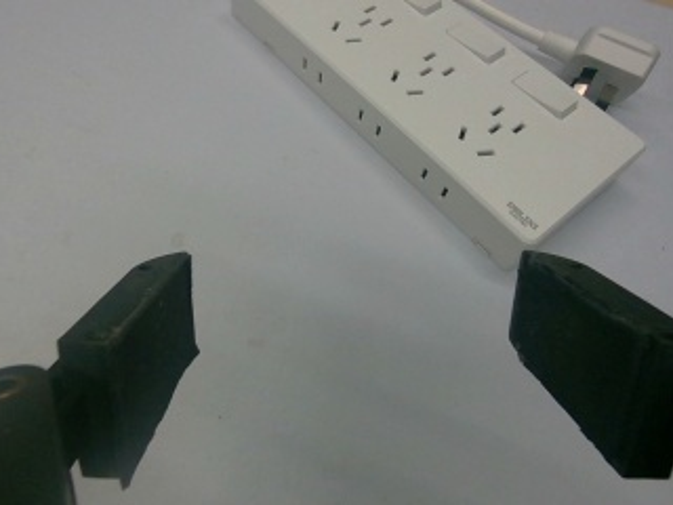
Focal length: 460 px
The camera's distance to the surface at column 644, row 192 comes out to 9.2in.
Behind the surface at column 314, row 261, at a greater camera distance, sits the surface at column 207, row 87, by 1.6in.
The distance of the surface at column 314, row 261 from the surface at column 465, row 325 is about 2.7in.
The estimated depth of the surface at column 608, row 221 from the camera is 8.7in.
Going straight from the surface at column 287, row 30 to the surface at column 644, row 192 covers 7.7in.
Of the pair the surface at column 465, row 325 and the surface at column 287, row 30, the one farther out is the surface at column 287, row 30.
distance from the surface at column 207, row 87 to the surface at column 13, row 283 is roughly 5.2in
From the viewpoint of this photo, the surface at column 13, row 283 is 7.1in away.
